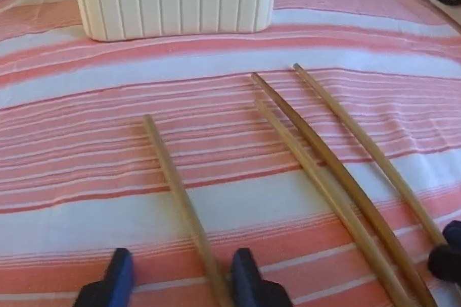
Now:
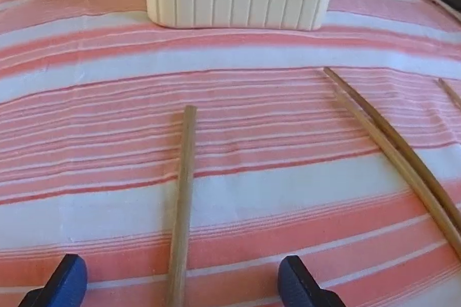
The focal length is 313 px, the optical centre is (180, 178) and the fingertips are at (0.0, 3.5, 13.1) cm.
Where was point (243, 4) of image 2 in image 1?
[172, 11]
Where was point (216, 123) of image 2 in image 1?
[117, 143]
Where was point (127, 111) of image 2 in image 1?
[37, 134]
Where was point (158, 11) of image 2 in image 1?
[89, 25]
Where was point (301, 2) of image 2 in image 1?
[237, 3]
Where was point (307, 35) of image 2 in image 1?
[248, 37]
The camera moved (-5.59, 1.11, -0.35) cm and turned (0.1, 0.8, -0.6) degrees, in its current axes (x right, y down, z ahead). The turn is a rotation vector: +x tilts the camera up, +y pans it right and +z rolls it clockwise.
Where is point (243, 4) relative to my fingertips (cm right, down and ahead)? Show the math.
Same point in image 1: (172, 11)
Lens distortion: too large to triangulate
Depth by eye ≈ 21.2 cm
Right of the camera ≈ 4.9 cm
Down from the camera ≈ -13.6 cm
From the fingertips = (right, down, depth) − fingertips = (4.9, -13.6, 21.2) − (0.0, 3.5, 13.1) = (4.9, -17.1, 8.1) cm
Would the fingertips close on that exact spot? no
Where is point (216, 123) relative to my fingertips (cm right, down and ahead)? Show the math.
Same point in image 1: (117, 143)
Lens distortion: small
Corrected for the turn = (117, 143) rotated by (-0.1, -0.8, 0.6) degrees = (113, 143)
Parallax in x = 113 − 216 = -103 px
Pixels from centre = 113 − 180 = -67 px
Depth = (focal length × move right − pixels from centre × move ahead) ÷ parallax = (313 × (-5.59) − (-67) × (-0.35)) ÷ (-103) = (-1749.67 − 23.45) ÷ (-103) = -1773.12 ÷ (-103) = 17.2 cm
Right of the camera = (x − centre x) × depth ÷ focal length = (216 − 180) × 17.2 ÷ 313 = 2.0 cm
Down from the camera = (y − centre y) × depth ÷ focal length = (123 − 178) × 17.2 ÷ 313 = -3.0 cm
From the fingertips = (right, down, depth) − fingertips = (2.0, -3.0, 17.2) − (0.0, 3.5, 13.1) = (2.0, -6.5, 4.1) cm
Would the fingertips close on that exact spot? no
